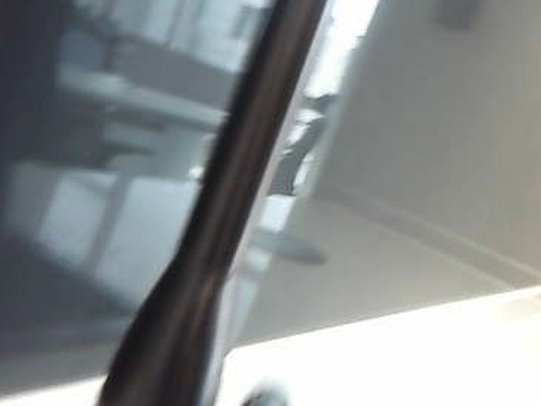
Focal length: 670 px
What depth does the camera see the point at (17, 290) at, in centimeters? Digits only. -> 30.0
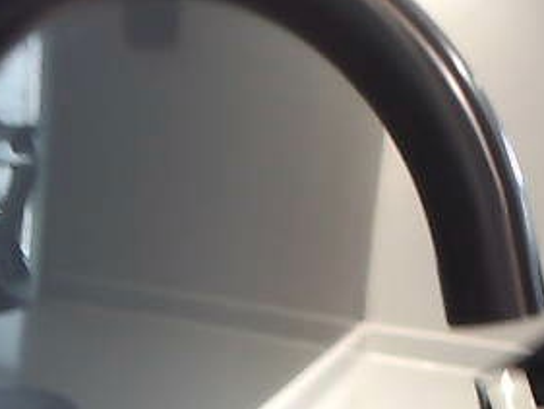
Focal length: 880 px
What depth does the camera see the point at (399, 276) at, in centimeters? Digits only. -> 140.7
